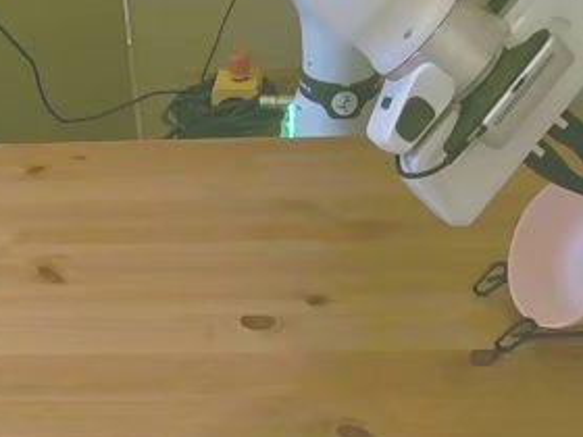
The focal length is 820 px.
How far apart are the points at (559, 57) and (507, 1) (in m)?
0.057
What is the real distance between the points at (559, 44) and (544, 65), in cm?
1.8
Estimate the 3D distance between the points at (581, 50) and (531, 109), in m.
0.055
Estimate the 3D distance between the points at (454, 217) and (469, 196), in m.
0.019
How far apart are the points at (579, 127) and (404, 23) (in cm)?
16.8
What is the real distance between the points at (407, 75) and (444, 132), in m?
0.050
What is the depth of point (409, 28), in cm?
57.7
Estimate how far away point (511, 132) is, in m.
0.617
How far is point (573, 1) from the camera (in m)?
0.603
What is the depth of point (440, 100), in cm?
59.1
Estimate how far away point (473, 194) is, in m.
0.624
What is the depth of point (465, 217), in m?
0.626
